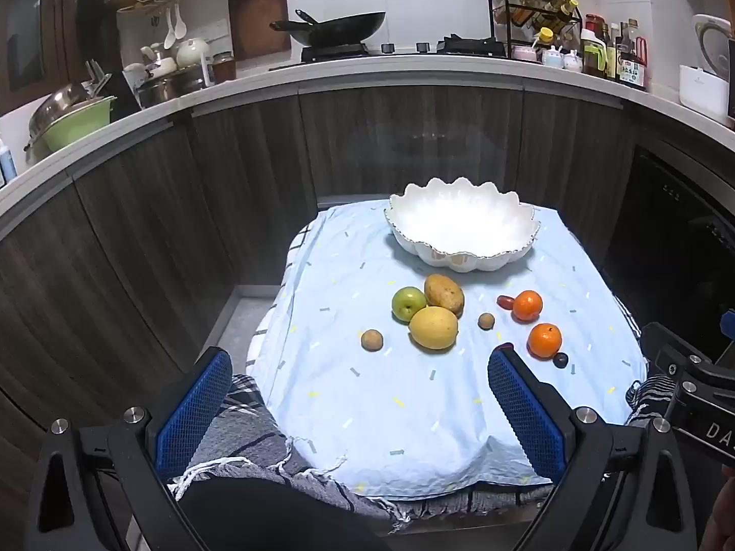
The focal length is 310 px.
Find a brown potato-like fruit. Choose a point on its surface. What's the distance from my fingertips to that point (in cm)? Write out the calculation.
Where the fingertips would meet: at (359, 342), depth ~ 13.1 cm
Brown potato-like fruit: at (443, 293), depth ~ 42.2 cm
Ahead = object depth - fingertip depth = 42.2 - 13.1 = 29.1 cm
Right of the fingertips ~ 11.6 cm
Down from the fingertips ~ 1.0 cm
Straight-line distance = sqrt(ahead**2 + right**2 + down**2) = sqrt(29.1**2 + 11.6**2 + 1.0**2) = 31.3 cm
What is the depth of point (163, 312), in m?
0.72
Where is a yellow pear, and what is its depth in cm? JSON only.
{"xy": [433, 326], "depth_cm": 35.6}
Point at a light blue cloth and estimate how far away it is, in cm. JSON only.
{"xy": [363, 398], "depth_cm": 32.9}
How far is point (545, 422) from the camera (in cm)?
6.4
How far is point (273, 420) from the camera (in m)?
0.30
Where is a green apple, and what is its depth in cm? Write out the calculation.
Location: (408, 303)
Edges: (393, 315), (420, 291)
Apparent span = sqrt((420 - 393)**2 + (315 - 291)**2) = 36 px
True span ~ 4.9 cm
Distance from the camera = focal length * true span / apparent span = 310 * 4.9 / 36 = 42.2 cm
